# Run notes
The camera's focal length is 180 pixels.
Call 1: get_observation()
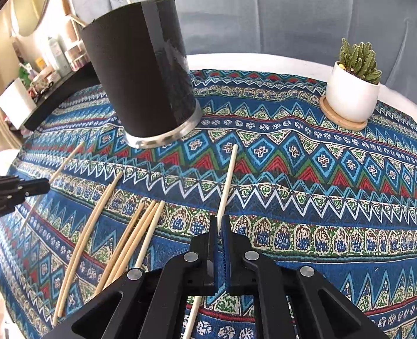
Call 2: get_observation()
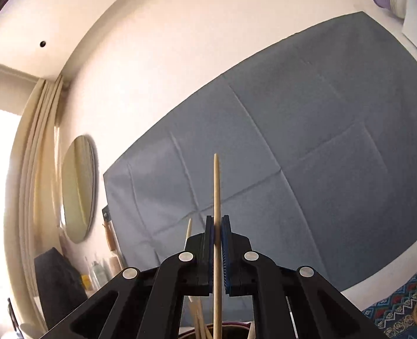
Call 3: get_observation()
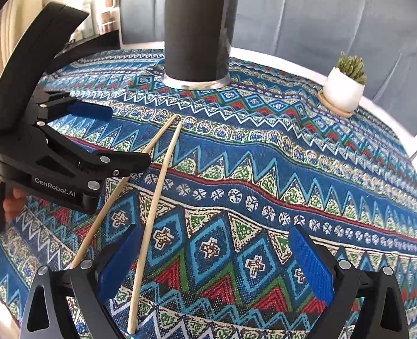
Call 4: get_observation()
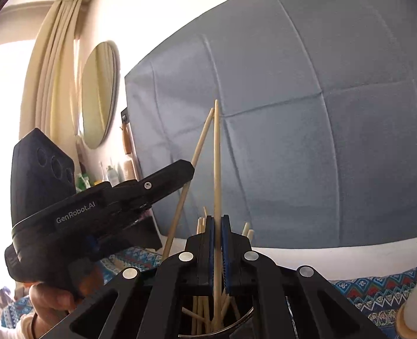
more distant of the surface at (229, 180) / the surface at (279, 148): The surface at (229, 180)
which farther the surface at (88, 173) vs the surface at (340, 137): The surface at (88, 173)
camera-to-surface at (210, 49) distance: 36 cm
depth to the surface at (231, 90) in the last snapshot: 35 cm
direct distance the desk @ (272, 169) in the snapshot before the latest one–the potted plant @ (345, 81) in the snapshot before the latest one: 24 cm
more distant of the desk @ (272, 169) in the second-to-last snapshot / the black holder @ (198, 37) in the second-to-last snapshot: The black holder
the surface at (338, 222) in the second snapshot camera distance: 27 cm
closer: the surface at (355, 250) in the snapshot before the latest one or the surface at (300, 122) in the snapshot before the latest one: The surface at (355, 250) in the snapshot before the latest one
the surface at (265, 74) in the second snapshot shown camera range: 39 cm
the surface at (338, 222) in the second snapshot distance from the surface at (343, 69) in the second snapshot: 35 cm
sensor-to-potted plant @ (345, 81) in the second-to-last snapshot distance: 21 cm
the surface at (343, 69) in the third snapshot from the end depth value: 29 cm
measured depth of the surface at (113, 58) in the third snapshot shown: 39 cm
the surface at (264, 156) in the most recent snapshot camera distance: 34 cm
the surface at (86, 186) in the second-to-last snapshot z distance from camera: 8 cm
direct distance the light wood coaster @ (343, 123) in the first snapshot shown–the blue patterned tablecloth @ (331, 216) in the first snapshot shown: 14 cm
